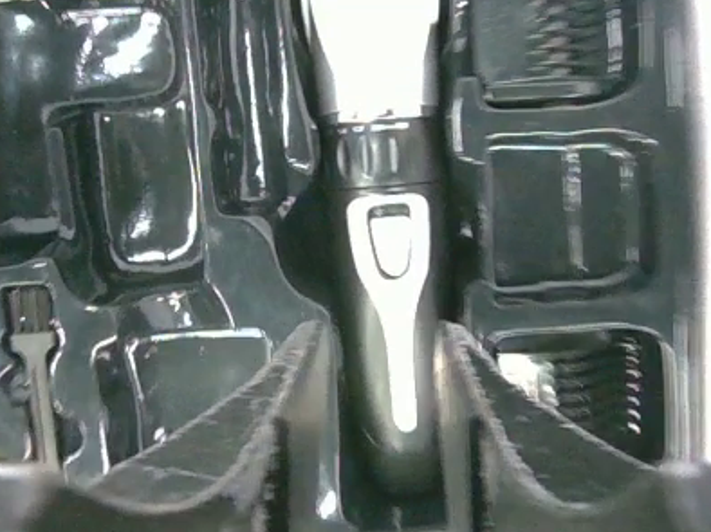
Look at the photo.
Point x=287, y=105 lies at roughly 0.208 m from the camera.
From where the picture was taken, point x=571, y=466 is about 0.079 m away.
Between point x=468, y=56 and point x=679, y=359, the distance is 0.114 m.
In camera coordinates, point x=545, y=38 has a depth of 0.208 m.
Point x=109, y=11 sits 0.240 m from the camera.
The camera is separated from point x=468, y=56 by 0.210 m.
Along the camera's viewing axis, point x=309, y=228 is 0.218 m out.
